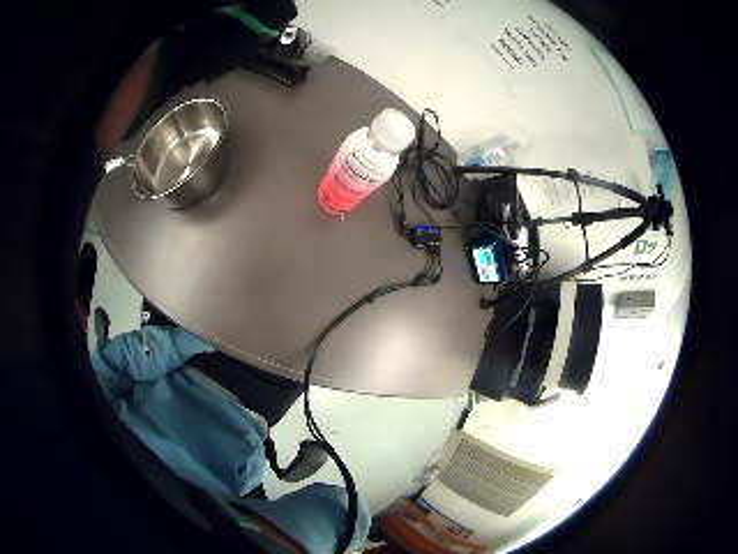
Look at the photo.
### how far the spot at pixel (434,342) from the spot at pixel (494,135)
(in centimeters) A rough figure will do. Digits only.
62

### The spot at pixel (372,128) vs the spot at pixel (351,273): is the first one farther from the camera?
no

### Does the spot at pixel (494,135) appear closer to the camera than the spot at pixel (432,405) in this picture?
yes

